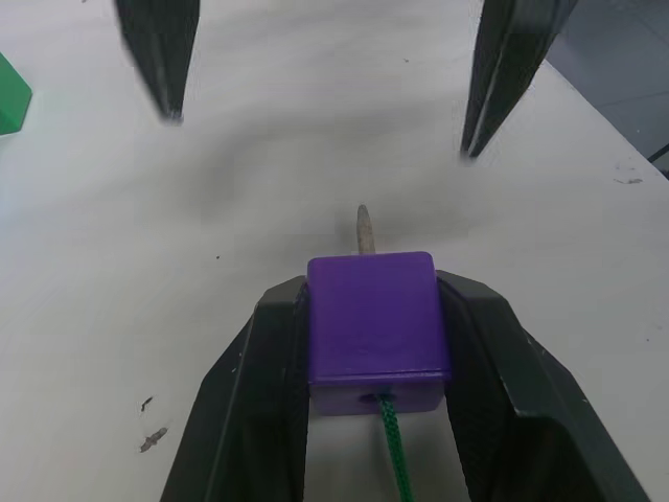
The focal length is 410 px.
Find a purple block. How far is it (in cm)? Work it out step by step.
Position in the image: (374, 327)
Opposite edges: (374, 254), (380, 395)
Span in the image = sqrt((380 - 374)^2 + (395 - 254)^2) = 141 px
True span: about 2.9 cm
Distance = focal length * true span / span in the image = 410 * 2.9 / 141 = 8.4 cm
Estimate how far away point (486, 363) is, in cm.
6.4
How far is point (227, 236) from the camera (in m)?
0.131
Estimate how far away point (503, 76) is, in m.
0.083
